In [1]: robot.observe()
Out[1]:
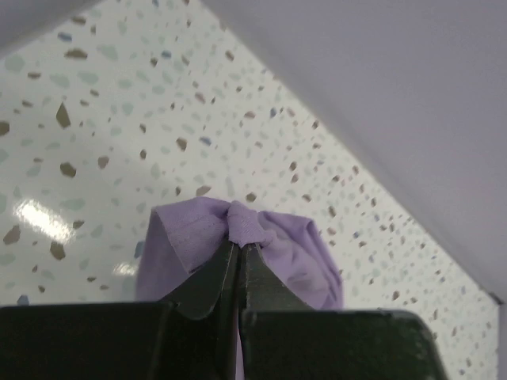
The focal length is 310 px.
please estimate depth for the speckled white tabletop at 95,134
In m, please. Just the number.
0.379
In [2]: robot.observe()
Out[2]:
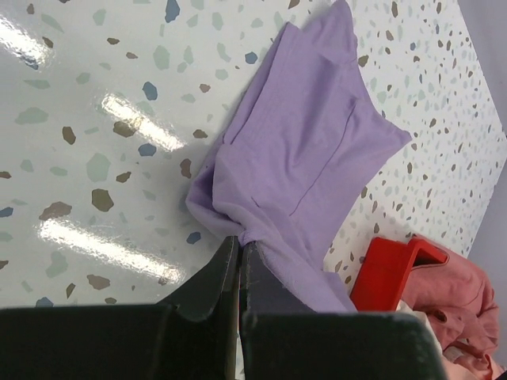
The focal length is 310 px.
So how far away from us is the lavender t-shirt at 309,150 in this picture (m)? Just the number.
0.367
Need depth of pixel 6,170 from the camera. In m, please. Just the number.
0.220
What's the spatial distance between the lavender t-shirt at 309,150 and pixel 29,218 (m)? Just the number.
0.280
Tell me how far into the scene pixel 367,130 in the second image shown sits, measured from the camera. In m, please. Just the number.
0.416
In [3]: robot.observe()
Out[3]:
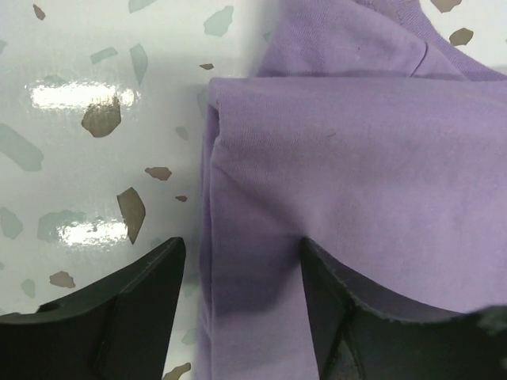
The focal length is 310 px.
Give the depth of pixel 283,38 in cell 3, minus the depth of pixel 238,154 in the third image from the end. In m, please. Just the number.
-0.365
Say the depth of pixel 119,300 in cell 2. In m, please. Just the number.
0.283
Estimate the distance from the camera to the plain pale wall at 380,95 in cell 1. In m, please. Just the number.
0.558
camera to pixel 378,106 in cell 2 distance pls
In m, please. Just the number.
0.460
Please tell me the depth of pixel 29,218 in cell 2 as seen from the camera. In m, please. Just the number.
0.232
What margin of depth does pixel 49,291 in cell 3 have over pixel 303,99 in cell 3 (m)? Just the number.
0.028
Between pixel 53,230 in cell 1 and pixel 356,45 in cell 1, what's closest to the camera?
pixel 53,230 in cell 1
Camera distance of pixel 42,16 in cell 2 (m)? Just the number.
0.218
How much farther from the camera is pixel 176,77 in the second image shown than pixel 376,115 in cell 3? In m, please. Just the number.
0.157
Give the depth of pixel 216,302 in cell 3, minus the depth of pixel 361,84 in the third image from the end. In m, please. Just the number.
-0.419
